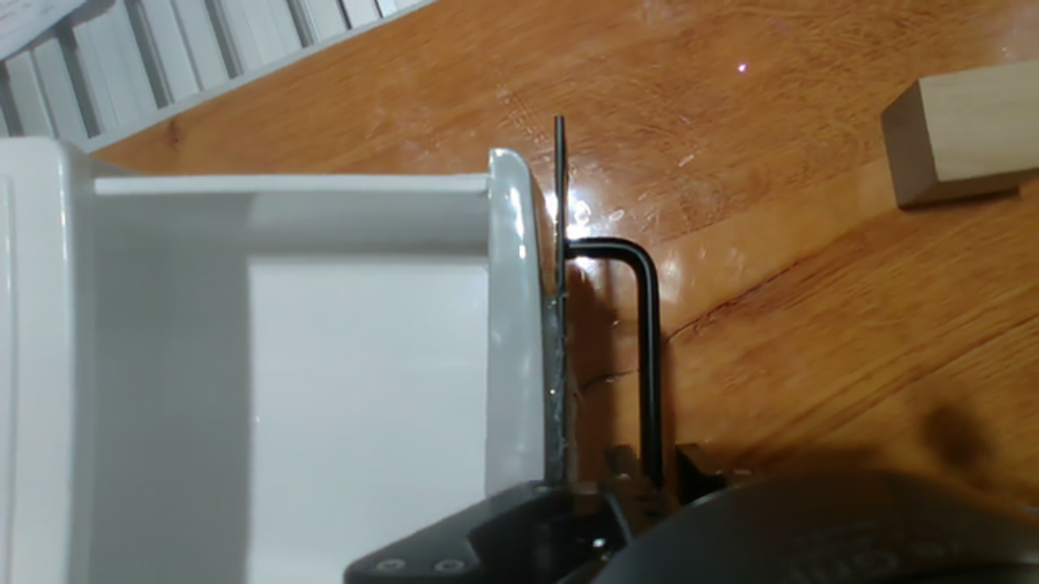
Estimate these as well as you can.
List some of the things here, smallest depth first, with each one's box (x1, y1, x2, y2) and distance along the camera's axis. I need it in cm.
- wooden block: [882, 62, 1039, 208], 31.1 cm
- white slatted rack: [0, 0, 430, 151], 42.0 cm

